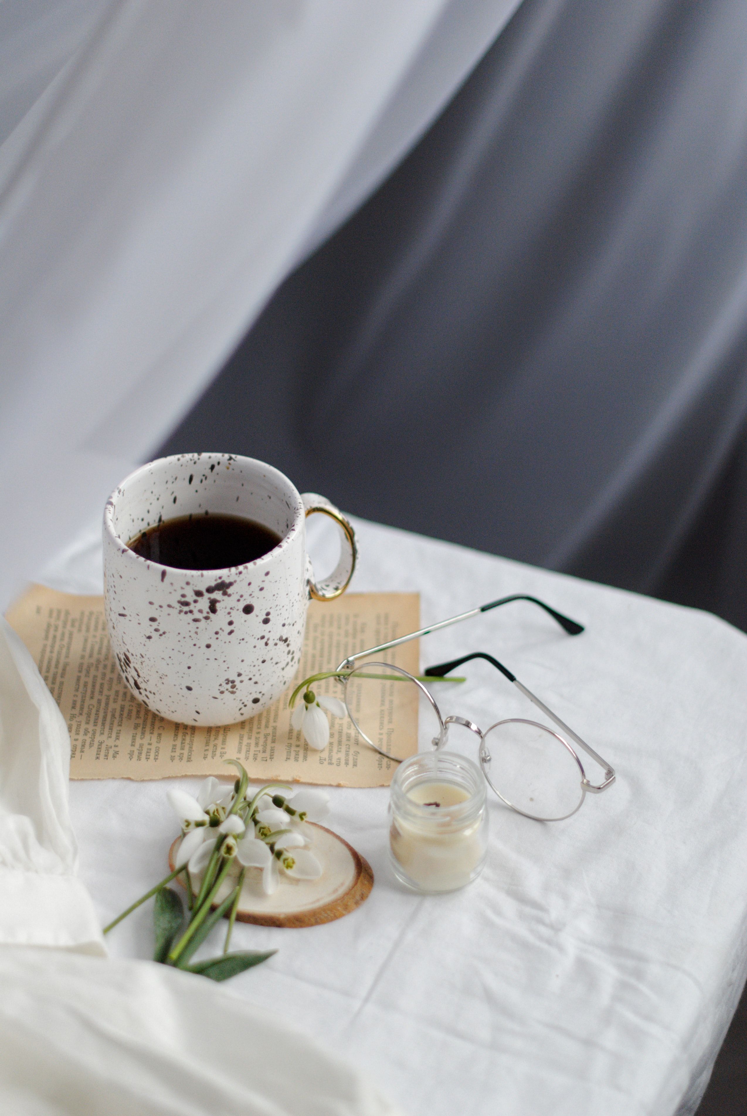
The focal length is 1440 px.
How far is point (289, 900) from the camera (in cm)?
57.4
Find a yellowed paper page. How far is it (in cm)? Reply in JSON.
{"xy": [204, 749], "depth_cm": 64.1}
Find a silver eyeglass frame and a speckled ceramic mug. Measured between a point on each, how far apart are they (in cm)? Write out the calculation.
Silver eyeglass frame: at (471, 725), depth ≈ 63.5 cm
Speckled ceramic mug: at (213, 607), depth ≈ 59.6 cm
Gap in the image plane ≈ 12.1 cm
Depth gap = 63.5 - 59.6 = 3.9 cm
Total distance = sqrt(gap in the image plane^2 + depth gap^2) = sqrt(12.1^2 + 3.9^2) = 12.7 cm
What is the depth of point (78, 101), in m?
0.569
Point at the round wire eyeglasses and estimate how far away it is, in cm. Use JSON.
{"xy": [502, 744], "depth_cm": 65.3}
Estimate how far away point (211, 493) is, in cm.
65.7
